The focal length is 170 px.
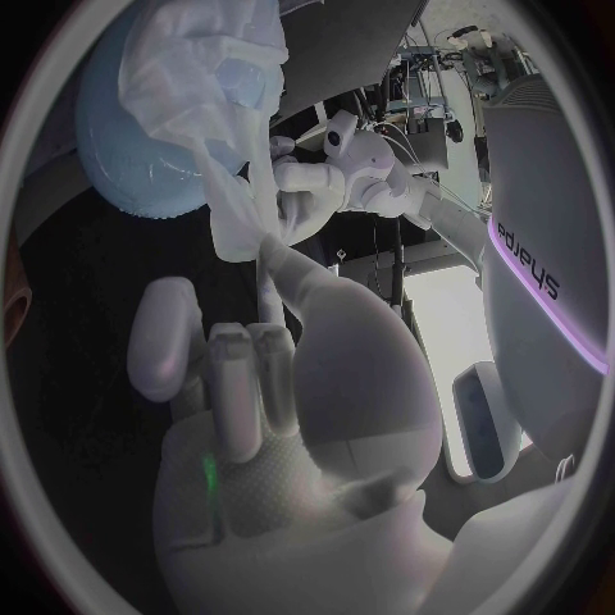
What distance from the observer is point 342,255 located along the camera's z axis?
109.33 inches

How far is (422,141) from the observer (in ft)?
2.836

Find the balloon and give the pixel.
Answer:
(128, 147)
